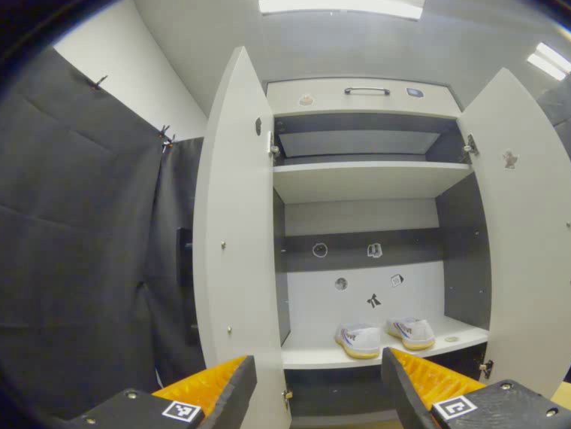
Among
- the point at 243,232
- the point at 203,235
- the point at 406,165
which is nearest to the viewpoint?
the point at 203,235

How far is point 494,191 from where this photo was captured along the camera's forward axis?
0.406 meters

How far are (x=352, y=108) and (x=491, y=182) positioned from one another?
0.429 metres

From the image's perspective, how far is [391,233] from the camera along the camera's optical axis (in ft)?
2.467

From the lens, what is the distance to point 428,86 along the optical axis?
0.565 m

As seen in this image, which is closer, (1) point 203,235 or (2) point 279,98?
(1) point 203,235

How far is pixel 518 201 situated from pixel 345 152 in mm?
621

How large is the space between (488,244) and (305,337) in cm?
62.5

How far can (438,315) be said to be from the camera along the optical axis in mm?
649

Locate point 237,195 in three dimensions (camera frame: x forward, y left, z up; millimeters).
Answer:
(361, 75, 34)

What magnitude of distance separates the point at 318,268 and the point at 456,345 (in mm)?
509

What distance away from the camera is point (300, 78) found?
25.43 inches

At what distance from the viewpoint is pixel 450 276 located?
632 mm

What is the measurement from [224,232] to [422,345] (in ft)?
1.751

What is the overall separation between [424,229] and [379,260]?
0.214 metres

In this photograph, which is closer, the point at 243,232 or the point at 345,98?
the point at 243,232

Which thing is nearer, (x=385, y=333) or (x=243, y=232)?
(x=243, y=232)

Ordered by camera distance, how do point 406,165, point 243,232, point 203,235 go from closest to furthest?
point 203,235 → point 243,232 → point 406,165

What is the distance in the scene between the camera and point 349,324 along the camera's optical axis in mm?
681

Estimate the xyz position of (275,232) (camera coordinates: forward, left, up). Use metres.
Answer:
(0.652, 0.028, -0.057)

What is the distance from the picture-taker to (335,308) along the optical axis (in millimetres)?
727

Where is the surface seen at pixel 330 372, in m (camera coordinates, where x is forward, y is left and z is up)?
(0.529, -0.112, -0.510)

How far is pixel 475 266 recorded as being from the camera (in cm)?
49.5
